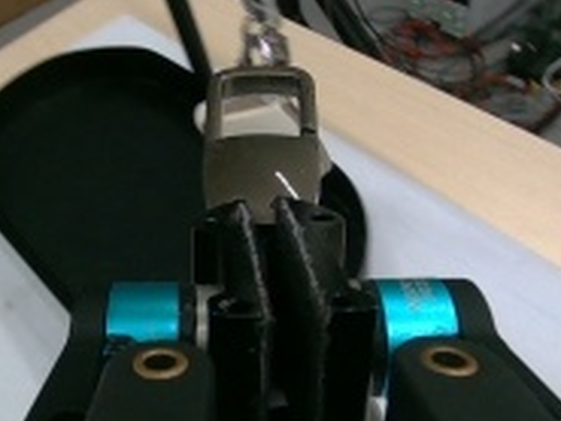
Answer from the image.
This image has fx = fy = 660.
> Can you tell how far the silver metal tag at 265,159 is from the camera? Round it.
16cm
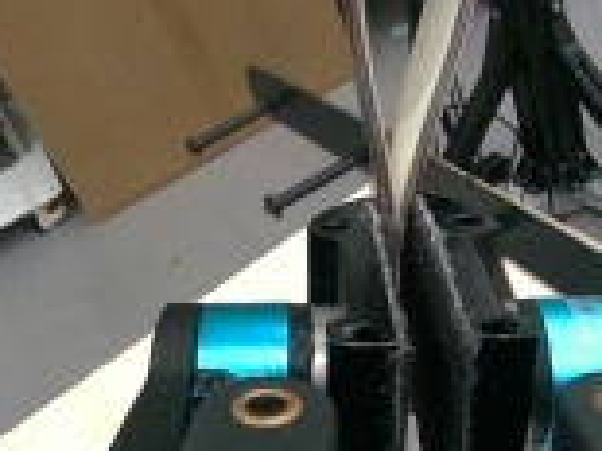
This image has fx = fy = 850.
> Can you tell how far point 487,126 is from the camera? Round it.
141cm
